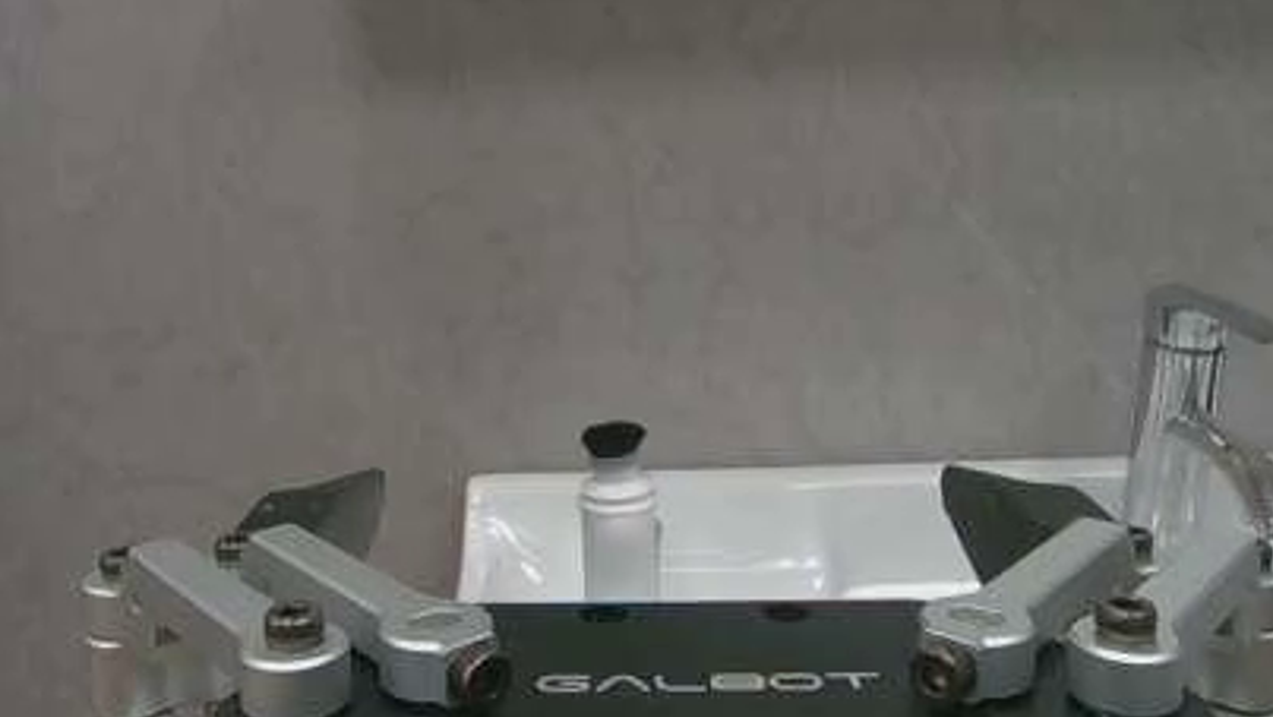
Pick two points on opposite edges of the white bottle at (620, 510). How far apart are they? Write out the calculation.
Physical size ≈ 3.6 cm
Edge pixels: (579, 513), (655, 509)
Size in pixels = sqrt((655 - 579)^2 + (513 - 509)^2) = 76 px
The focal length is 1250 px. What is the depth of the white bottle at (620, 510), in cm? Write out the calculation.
Distance = focal length * physical size / size in pixels = 1250 * 3.6 / 76 = 59.2 cm
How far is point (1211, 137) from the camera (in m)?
0.738
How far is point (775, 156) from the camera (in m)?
0.731
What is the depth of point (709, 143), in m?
0.729
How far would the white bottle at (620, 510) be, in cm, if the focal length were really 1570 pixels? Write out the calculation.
Distance = focal length * physical size / size in pixels = 1570 * 3.6 / 76 = 74.4 cm
